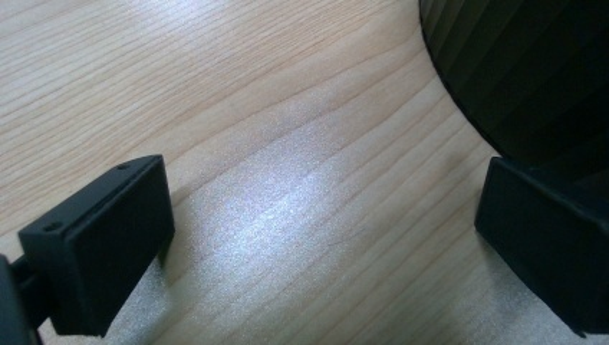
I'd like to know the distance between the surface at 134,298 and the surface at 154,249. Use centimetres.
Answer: 2.2 cm
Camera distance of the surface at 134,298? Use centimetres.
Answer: 8.7 cm
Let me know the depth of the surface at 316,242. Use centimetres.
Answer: 9.4 cm
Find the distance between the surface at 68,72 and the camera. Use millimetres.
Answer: 117 mm
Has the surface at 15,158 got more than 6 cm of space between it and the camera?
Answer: Yes
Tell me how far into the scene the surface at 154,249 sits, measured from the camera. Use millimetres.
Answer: 77 mm
